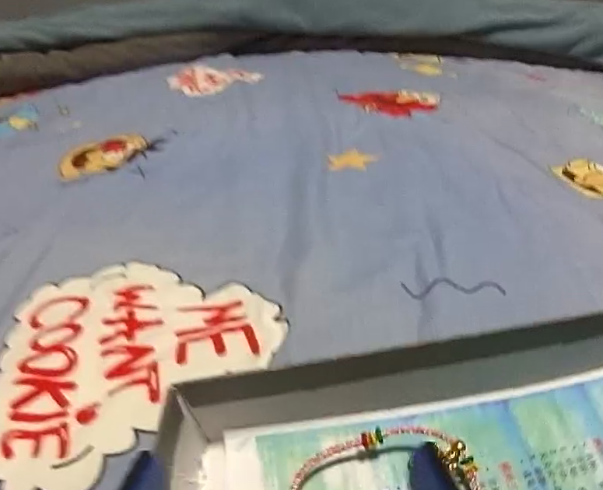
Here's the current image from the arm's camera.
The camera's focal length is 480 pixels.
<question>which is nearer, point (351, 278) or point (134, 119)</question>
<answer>Point (351, 278)</answer>
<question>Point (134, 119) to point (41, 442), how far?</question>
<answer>469 millimetres</answer>
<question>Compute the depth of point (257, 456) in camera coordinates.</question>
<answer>166 millimetres</answer>
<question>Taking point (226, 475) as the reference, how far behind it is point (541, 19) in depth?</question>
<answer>734 millimetres</answer>
